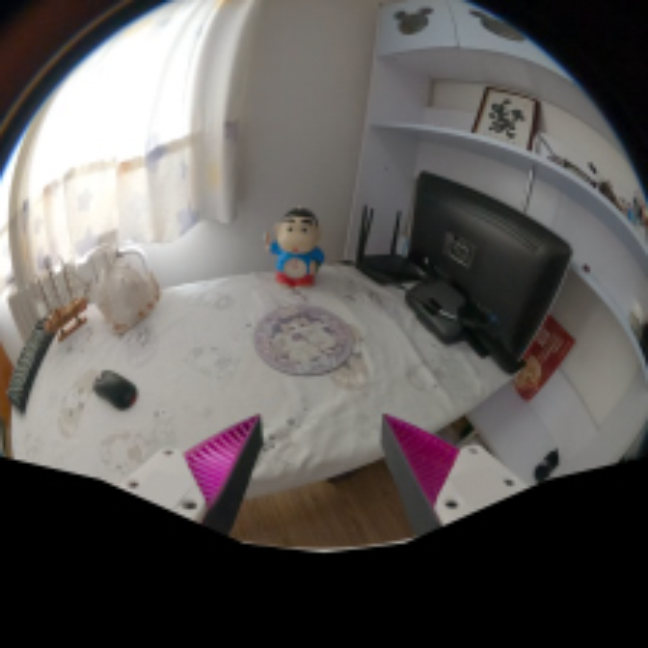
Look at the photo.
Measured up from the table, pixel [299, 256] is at 10 cm.
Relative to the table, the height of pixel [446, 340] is 2 cm.
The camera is 39 cm above the table.
